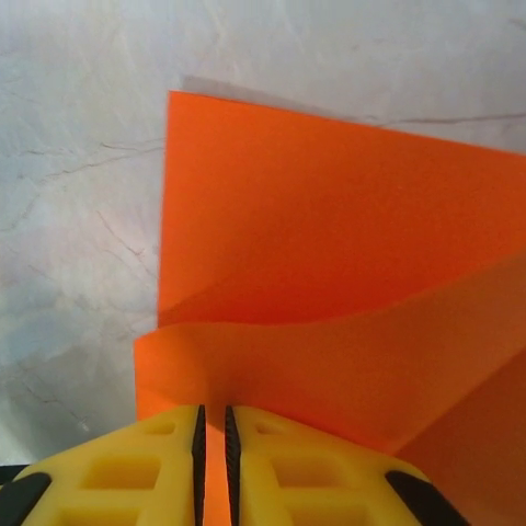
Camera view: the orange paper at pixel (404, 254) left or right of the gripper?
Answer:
right
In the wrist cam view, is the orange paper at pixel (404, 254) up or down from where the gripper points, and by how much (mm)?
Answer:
up by 45 millimeters
